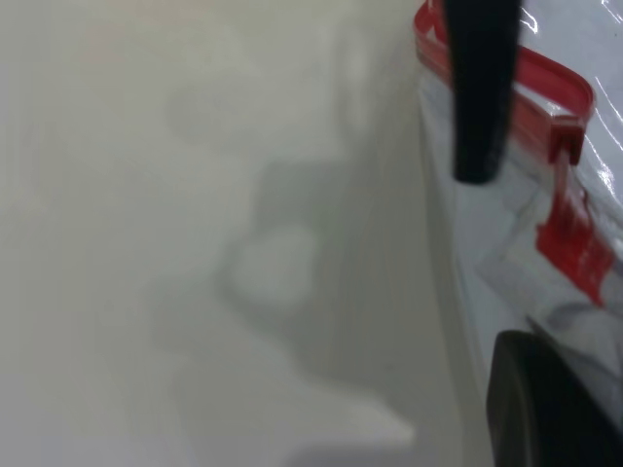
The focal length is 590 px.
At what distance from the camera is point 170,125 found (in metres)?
0.28

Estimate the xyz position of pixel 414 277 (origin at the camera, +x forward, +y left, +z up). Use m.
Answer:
(0.242, -0.039, -0.015)

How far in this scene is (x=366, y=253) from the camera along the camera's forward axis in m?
0.25

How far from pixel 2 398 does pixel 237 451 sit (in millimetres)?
96

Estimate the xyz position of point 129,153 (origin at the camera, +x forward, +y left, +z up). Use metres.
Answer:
(0.271, 0.085, 0.040)

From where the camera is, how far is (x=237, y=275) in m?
0.25

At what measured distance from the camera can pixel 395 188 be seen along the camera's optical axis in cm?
25.7

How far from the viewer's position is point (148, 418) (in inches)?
9.04

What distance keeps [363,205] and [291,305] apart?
53 mm

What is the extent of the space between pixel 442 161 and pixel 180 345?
0.442 feet

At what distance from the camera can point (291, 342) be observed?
236mm

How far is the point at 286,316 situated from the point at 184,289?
44 millimetres

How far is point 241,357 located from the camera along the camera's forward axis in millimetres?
236

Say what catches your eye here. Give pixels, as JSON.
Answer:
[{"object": "red strip", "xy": [545, 84]}]

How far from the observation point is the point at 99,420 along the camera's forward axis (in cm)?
23.1
